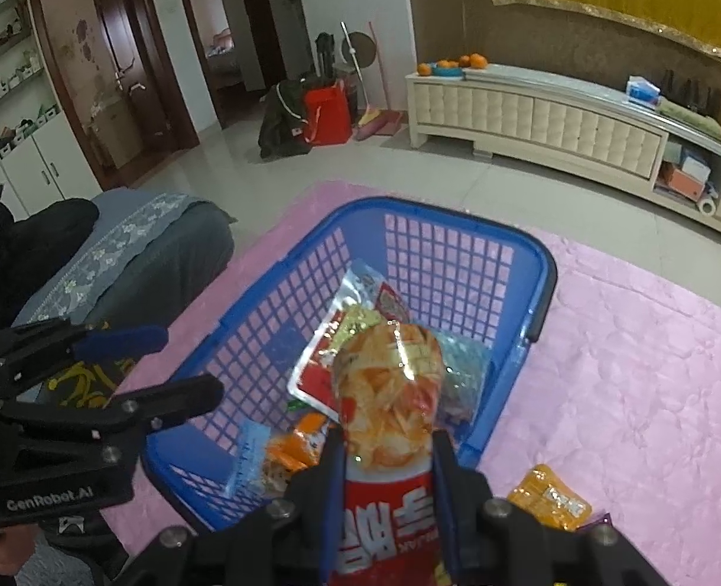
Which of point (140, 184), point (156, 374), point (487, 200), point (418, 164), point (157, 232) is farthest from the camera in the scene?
point (140, 184)

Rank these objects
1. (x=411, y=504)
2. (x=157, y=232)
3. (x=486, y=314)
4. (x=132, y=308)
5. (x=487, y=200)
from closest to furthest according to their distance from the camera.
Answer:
(x=411, y=504) → (x=486, y=314) → (x=132, y=308) → (x=157, y=232) → (x=487, y=200)

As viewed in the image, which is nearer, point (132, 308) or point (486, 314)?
point (486, 314)

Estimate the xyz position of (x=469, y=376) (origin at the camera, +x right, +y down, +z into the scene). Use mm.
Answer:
(82, 62, 256)

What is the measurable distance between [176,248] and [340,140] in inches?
55.79

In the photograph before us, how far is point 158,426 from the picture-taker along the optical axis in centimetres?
11.4

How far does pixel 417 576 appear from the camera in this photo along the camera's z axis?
8.4 centimetres

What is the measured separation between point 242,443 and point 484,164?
1.525 meters

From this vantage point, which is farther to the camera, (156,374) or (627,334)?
(156,374)

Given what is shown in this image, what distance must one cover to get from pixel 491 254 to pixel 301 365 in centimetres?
15.7

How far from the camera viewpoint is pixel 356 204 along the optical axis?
0.291 meters

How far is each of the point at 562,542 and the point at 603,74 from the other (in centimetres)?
184.1

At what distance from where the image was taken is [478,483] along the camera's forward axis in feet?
0.269

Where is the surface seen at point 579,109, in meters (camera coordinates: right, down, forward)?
(0.810, -0.748, 1.079)

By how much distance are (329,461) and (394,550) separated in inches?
1.34

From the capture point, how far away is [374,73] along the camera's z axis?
1765mm

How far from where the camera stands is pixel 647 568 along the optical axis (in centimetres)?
3.8

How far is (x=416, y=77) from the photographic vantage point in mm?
1384

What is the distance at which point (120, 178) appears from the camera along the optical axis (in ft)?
8.560

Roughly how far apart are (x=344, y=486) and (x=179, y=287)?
0.672m

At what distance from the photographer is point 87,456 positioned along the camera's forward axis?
0.078 m

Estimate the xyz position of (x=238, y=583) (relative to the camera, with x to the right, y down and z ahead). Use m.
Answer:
(-0.024, 0.052, 0.047)

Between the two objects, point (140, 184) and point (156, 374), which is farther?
point (140, 184)
